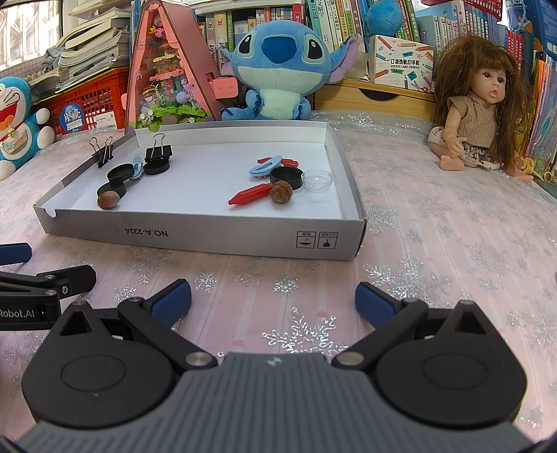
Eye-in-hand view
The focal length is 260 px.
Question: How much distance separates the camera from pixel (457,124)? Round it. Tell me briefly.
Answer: The camera is separated from pixel (457,124) by 12 inches.

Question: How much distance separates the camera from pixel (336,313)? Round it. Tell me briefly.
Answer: The camera is separated from pixel (336,313) by 6 inches.

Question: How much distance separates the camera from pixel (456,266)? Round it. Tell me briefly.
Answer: The camera is separated from pixel (456,266) by 7 inches.

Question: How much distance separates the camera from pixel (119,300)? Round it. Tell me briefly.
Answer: The camera is separated from pixel (119,300) by 6 inches.

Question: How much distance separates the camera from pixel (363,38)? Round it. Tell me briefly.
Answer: The camera is separated from pixel (363,38) by 16 inches.

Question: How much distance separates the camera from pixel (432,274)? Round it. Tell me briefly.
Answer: The camera is separated from pixel (432,274) by 6 inches.

